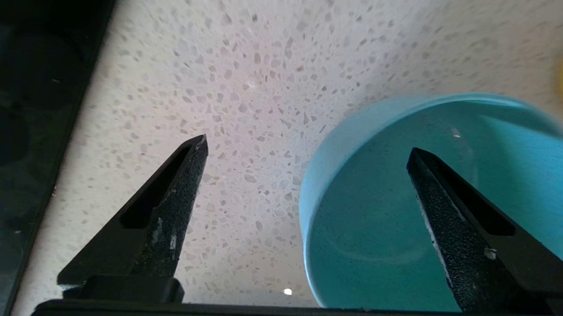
depth of the bare speckled counter @ (246, 88)
Give it in meters. -> 0.135 metres
Which lies at a shorter distance from the camera: point (430, 202) or point (323, 95)? -> point (430, 202)
Okay, how far behind point (184, 175) does point (437, 48) sit in meters? -> 0.046 metres
What is the distance between the camera and point (543, 52) in meters? -> 0.141 metres
